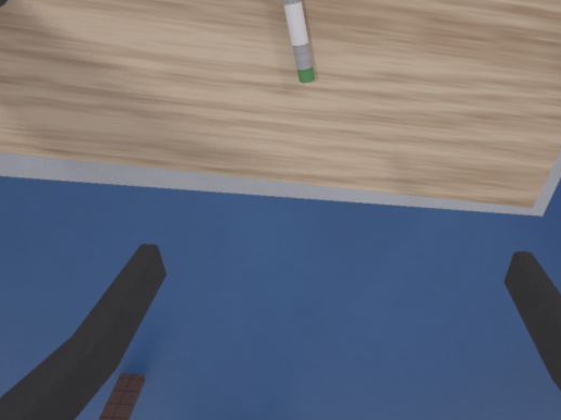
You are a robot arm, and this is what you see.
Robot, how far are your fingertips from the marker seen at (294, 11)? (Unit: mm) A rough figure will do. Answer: 263mm
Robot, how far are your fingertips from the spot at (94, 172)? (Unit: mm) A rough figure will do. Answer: 393mm
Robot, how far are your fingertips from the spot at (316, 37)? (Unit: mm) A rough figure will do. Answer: 274mm
